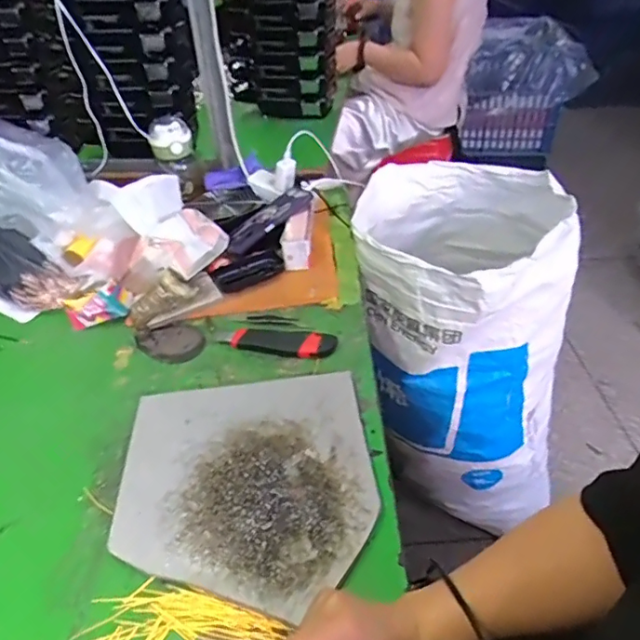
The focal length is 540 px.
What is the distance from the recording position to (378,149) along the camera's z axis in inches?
78.87

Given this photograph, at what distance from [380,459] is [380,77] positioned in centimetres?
191.7

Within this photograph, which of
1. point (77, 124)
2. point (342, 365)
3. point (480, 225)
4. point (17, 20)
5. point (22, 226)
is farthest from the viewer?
point (77, 124)

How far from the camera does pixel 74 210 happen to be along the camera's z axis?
2.524ft

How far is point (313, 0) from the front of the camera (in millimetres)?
1375

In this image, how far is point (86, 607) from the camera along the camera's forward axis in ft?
1.544

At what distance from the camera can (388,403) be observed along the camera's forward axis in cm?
100.1

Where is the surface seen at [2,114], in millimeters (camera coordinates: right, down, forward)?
(-781, -504, 1320)

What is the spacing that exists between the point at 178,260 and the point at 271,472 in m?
0.384

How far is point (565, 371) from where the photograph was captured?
1.577 metres

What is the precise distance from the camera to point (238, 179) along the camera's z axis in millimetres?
1089

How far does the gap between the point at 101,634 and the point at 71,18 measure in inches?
45.19

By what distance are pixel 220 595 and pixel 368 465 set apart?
0.184m

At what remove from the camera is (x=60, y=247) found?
0.848 metres

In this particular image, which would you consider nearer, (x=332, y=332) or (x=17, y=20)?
(x=332, y=332)

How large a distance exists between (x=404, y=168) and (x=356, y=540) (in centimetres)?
73.2

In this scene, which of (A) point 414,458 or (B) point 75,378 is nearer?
(B) point 75,378

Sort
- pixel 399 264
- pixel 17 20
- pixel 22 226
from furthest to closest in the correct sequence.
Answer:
pixel 17 20, pixel 22 226, pixel 399 264

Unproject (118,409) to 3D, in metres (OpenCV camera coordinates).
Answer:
(-0.248, 0.111, 0.662)

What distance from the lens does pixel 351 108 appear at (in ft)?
6.582

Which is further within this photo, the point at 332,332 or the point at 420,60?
the point at 420,60

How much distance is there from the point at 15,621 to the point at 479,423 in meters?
0.712

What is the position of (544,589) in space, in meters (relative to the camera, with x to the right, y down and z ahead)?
(0.161, 0.192, 0.384)
